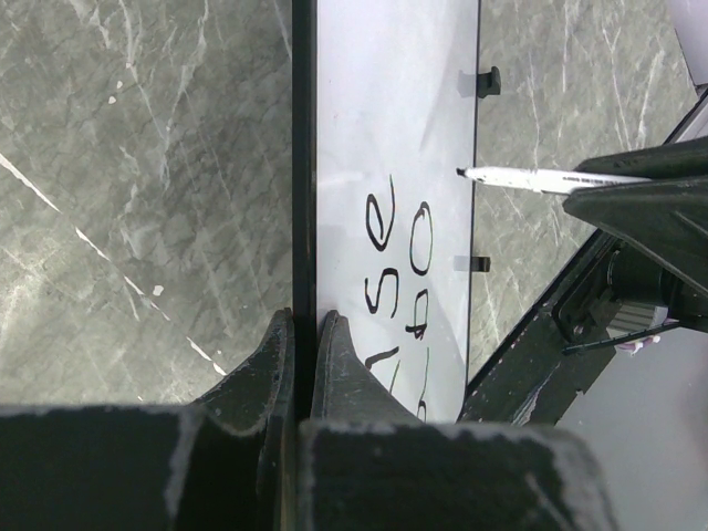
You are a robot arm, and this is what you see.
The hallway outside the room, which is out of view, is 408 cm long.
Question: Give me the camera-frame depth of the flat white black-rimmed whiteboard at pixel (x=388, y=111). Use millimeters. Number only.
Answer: 186

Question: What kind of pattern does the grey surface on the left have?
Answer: marble-like, with white veins

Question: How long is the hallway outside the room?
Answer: The hallway is 408 cm long.

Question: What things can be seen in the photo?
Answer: A whiteboard with black handwriting, a white marker, black gripper fingers and a grey marbled surface are in view.

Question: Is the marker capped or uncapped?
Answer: uncapped

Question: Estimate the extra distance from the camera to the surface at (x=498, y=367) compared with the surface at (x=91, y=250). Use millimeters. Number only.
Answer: 173

